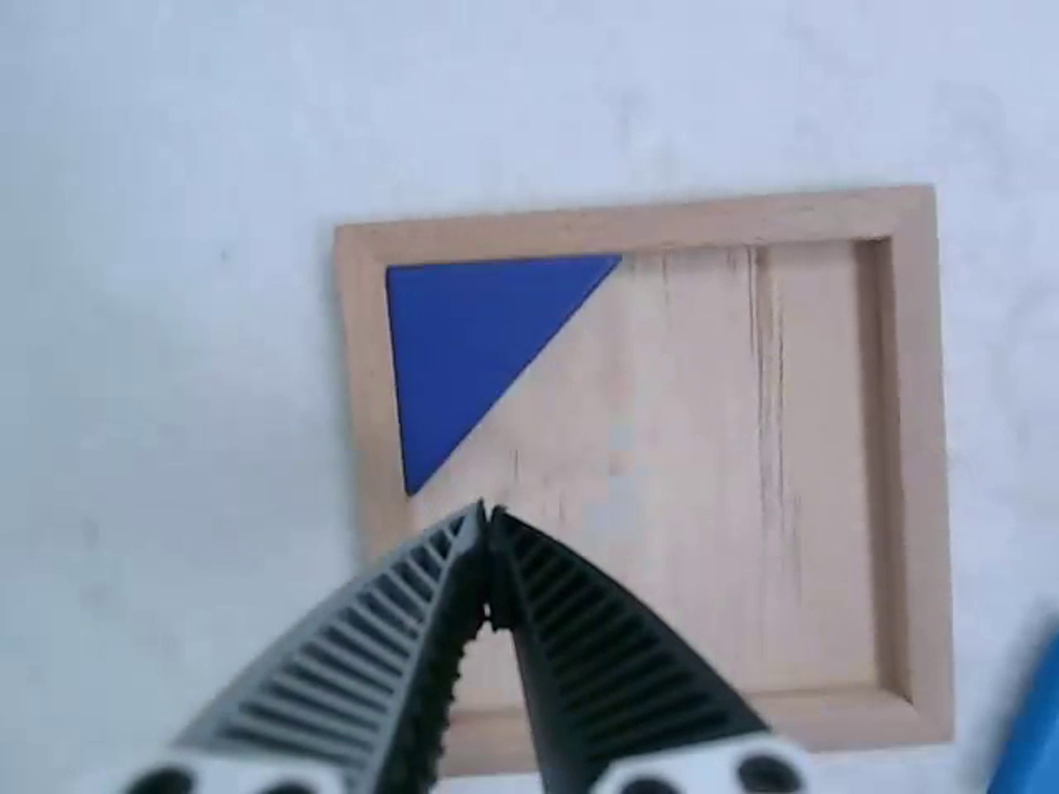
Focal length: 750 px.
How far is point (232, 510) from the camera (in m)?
0.168
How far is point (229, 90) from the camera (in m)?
0.149
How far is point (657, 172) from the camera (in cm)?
15.4
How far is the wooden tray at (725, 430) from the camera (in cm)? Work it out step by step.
Real size ≈ 12.0 cm
Edge pixels: (357, 503), (943, 462)
Apparent size = √((943 − 357)² + (503 − 462)²) = 587 px
Depth = focal length × real size / apparent size = 750 × 12.0 / 587 = 15.3 cm
